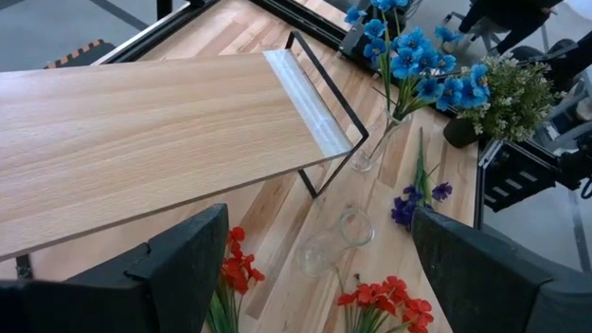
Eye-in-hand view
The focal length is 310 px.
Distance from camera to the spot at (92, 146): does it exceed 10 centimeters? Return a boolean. True
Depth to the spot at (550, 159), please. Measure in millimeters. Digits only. 796
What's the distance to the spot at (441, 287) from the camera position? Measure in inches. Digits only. 3.9
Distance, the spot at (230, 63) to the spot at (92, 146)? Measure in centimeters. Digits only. 20.4
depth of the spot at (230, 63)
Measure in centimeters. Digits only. 42.1
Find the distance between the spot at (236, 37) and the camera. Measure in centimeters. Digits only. 67.3
